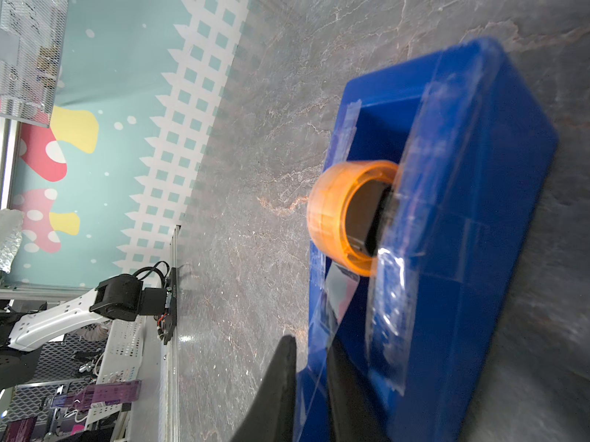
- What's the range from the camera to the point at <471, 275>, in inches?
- It's roughly 3.1 inches from the lens.
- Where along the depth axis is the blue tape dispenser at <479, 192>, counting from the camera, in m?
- 0.071 meters, roughly.
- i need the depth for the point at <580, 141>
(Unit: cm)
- It's 8.6 centimeters away.
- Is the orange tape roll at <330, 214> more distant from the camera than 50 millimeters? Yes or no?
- Yes
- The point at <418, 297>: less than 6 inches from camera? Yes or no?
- Yes
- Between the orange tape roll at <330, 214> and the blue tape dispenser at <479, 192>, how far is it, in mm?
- ~46 millimeters
